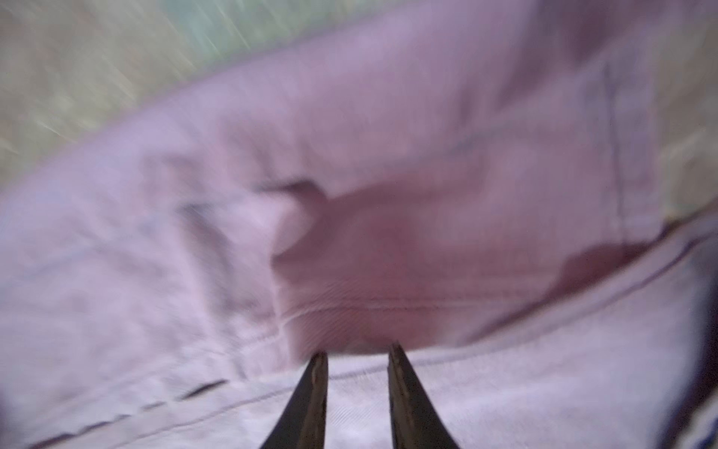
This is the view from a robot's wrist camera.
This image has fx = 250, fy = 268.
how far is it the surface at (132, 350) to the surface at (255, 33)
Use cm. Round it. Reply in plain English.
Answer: Between the surface at (132, 350) and the surface at (255, 33), the distance is 20 cm.
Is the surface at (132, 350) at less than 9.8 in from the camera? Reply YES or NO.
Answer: YES
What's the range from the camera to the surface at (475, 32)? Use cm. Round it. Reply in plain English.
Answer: Relative to the camera, the surface at (475, 32) sits at a depth of 12 cm.
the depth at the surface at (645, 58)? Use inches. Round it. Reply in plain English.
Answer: The estimated depth of the surface at (645, 58) from the camera is 4 in.
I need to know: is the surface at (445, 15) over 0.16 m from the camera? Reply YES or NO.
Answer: NO
